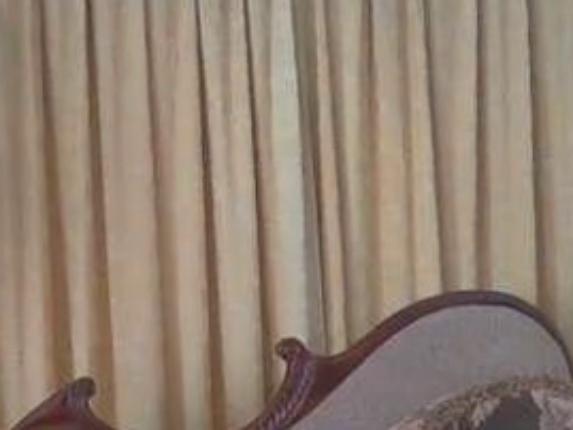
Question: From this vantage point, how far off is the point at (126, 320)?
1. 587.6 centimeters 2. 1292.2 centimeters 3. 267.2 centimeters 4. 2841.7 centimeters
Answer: 3.

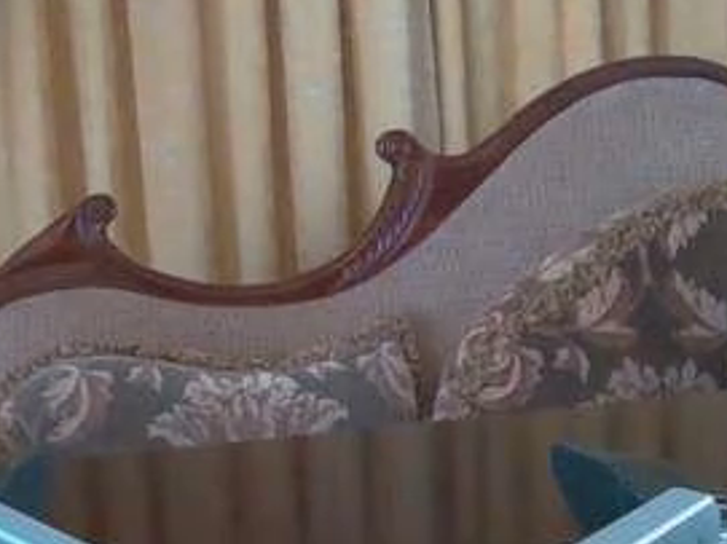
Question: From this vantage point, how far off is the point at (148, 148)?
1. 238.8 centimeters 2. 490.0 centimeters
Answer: 1.

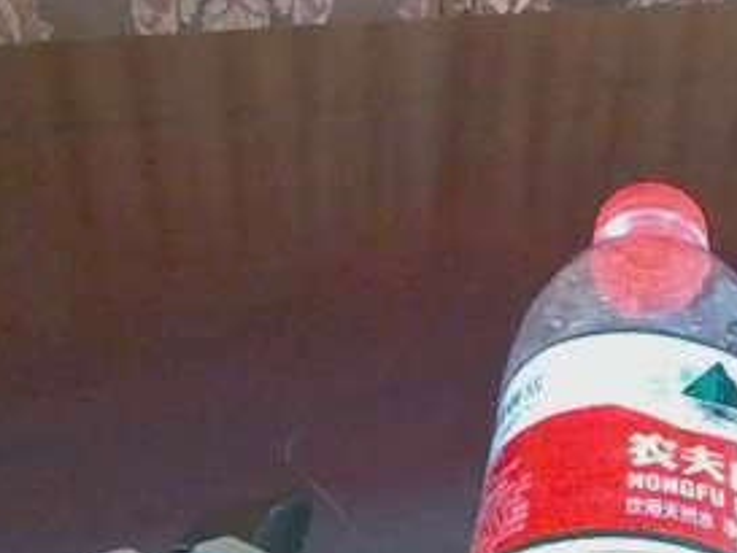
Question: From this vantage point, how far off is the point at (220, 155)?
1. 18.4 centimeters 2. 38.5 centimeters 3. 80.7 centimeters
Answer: 2.

